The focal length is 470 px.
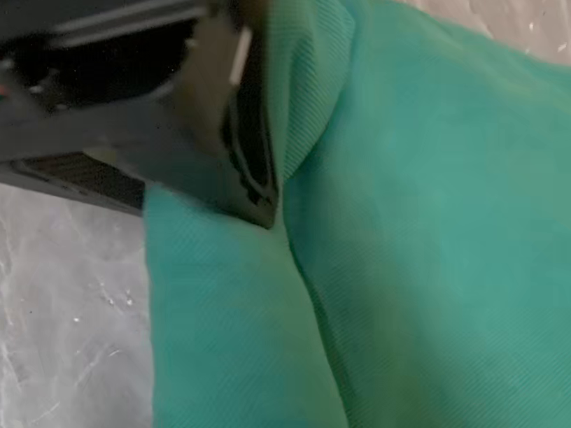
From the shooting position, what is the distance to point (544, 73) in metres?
0.262

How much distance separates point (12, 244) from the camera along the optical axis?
15.2 cm

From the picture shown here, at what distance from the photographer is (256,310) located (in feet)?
0.424

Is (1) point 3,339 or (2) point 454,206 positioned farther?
(2) point 454,206

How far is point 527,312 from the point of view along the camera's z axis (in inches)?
7.67

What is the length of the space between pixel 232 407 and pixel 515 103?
181mm

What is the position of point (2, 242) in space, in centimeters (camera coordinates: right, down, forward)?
(-9.5, 0.9, 15.1)

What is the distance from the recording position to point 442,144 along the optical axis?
20.2 centimetres

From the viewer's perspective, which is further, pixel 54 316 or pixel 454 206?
pixel 454 206

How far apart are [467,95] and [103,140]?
0.171 m

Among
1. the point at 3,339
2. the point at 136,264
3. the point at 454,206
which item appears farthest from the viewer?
the point at 454,206

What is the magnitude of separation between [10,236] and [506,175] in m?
0.194

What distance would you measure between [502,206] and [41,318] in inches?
7.13

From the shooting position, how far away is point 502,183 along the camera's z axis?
0.206 meters

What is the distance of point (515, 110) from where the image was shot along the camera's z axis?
22.5 cm

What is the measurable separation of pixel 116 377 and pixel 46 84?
102 mm

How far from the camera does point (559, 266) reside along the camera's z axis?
0.206m

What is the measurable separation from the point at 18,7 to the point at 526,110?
21.6 cm

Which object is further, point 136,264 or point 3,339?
point 136,264

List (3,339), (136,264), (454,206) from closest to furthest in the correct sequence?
(3,339)
(136,264)
(454,206)

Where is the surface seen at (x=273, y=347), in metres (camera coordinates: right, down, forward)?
(-0.003, 0.035, 0.126)

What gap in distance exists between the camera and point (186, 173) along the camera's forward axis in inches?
4.05

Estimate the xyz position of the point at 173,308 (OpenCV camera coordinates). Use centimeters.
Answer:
(-3.2, 2.5, 13.0)
